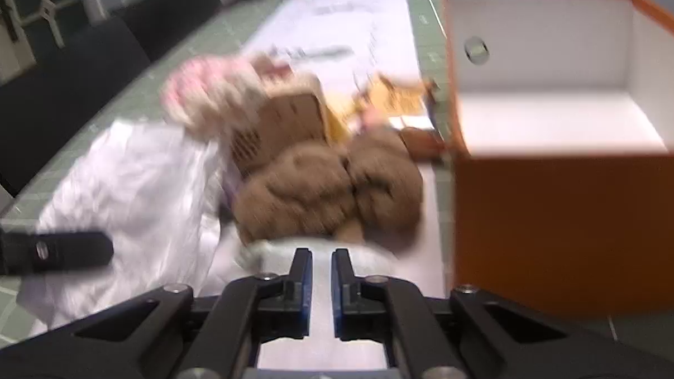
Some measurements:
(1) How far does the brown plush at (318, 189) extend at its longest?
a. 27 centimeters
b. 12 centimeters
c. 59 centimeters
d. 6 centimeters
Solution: b
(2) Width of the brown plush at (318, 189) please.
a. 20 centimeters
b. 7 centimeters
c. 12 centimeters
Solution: b
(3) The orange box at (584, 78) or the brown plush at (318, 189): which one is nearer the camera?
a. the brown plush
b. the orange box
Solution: a
